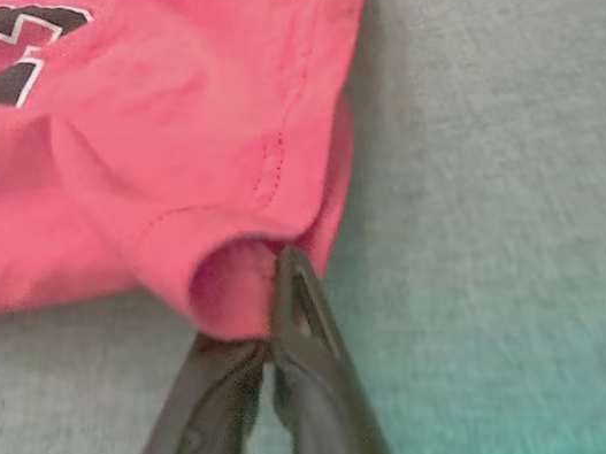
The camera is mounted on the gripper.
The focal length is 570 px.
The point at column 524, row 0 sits 17.3 centimeters from the camera.
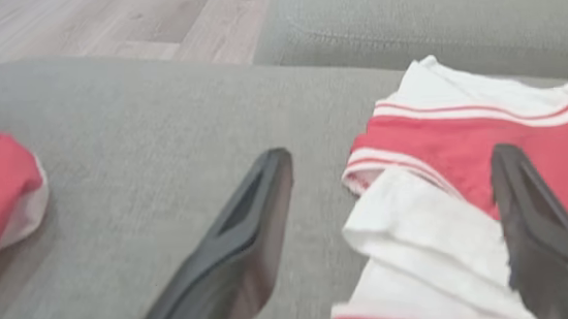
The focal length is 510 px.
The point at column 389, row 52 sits 53.4 centimeters from the camera.
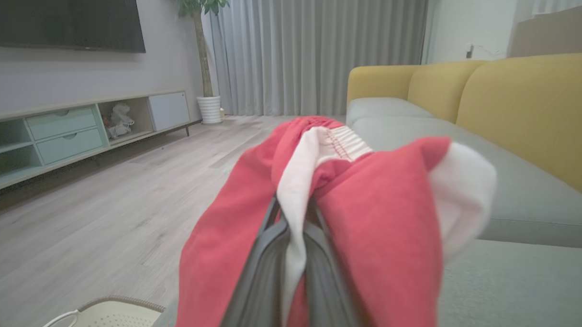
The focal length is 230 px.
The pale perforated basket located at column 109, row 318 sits 51.3 centimeters from the camera.
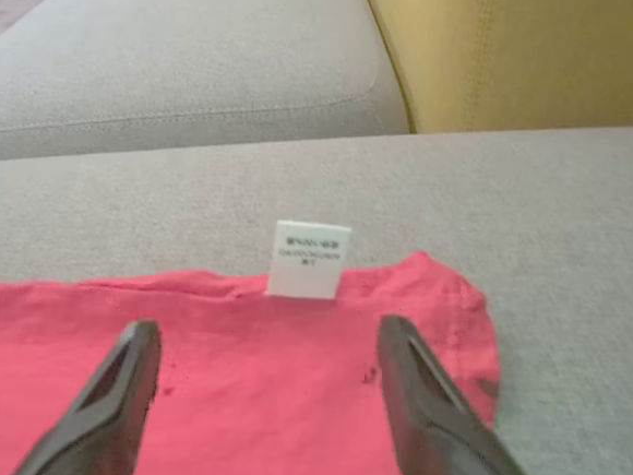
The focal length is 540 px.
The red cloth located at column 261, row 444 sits 16.9 centimeters from the camera.
